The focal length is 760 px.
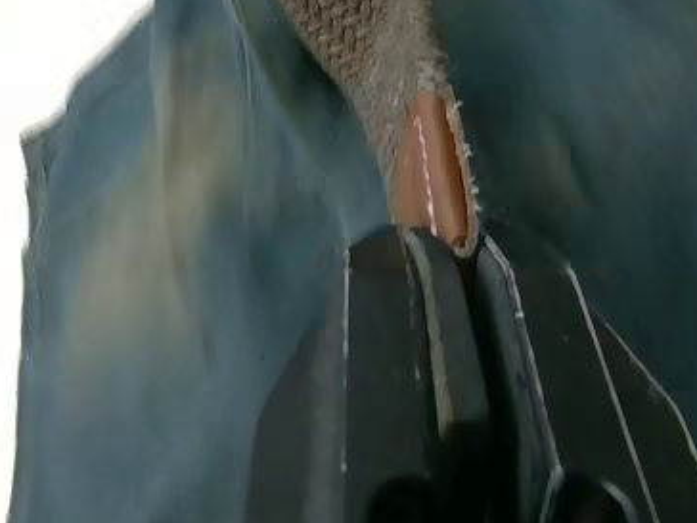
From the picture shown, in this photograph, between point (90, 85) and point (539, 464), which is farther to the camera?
point (90, 85)

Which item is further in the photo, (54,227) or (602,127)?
(54,227)

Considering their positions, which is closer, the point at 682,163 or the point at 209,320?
the point at 682,163

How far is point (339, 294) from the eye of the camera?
0.070m

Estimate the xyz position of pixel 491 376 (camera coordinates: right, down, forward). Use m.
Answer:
(0.013, 0.010, 0.068)

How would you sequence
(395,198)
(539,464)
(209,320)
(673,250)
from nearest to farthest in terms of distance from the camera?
(539,464), (395,198), (673,250), (209,320)

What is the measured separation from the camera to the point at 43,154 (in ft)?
1.388

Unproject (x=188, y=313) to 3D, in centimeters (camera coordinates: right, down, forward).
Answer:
(-5.5, 1.7, 26.5)

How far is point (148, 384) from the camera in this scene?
0.279 m

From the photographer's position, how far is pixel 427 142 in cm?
9.2

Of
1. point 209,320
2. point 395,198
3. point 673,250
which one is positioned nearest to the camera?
point 395,198

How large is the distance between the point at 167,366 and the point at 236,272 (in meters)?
0.048

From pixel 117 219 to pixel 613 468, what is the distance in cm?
30.1

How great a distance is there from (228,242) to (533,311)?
19.4cm

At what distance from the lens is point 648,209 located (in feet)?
0.542

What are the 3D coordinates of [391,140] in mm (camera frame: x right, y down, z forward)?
(6, -18, 113)

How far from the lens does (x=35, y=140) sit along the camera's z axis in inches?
17.30

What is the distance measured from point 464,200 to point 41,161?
1.265 feet

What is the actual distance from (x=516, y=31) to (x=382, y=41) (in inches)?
3.44

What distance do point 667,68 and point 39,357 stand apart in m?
0.302

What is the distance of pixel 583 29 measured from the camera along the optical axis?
18.9 centimetres

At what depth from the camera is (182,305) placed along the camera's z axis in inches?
10.60

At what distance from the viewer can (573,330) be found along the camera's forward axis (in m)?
0.067
